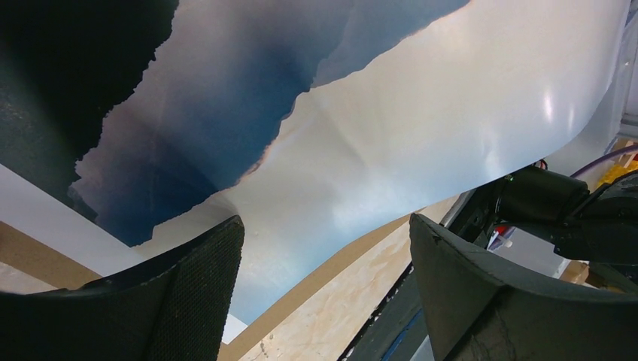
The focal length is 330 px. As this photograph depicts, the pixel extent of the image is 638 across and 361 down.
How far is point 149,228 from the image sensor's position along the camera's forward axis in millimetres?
132

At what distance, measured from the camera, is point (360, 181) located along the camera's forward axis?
19.1 centimetres

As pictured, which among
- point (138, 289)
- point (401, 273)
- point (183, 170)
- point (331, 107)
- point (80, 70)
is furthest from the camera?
point (401, 273)

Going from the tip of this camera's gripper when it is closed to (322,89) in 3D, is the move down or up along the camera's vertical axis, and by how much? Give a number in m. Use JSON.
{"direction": "up", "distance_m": 0.060}

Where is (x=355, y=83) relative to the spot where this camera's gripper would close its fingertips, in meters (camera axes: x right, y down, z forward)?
(0.015, -0.066, 0.008)

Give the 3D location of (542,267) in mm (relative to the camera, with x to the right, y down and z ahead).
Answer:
(394, 157, 580)

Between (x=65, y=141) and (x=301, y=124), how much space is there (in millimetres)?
87

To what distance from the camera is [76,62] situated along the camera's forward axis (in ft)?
0.310

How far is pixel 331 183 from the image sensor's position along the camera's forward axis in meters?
0.178

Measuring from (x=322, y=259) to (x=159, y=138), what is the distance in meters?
0.126

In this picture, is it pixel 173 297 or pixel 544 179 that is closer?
pixel 173 297

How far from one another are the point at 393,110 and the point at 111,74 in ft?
0.435

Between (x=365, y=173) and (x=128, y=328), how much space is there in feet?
0.474

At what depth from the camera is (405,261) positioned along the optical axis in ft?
0.934

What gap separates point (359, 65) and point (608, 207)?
9.01 inches

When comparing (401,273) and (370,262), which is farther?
(401,273)

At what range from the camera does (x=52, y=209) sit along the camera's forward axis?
0.110 metres

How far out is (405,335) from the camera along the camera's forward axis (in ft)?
1.088

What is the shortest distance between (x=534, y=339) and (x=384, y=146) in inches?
5.45

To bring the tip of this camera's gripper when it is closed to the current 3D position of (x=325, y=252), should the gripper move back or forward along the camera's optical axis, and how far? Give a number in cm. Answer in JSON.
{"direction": "forward", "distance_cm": 5.6}

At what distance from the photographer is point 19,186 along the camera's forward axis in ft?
0.335

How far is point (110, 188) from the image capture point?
0.116 meters

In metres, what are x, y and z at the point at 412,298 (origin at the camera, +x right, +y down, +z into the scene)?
(0.085, 0.114, 0.312)

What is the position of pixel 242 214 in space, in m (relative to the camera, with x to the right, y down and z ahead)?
(-0.039, 0.016, 0.156)

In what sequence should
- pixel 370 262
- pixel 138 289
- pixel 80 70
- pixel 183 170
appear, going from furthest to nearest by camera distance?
pixel 370 262 > pixel 183 170 > pixel 80 70 > pixel 138 289

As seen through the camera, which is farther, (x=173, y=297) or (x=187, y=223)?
(x=187, y=223)

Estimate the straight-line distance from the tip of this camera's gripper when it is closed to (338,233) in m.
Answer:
0.058
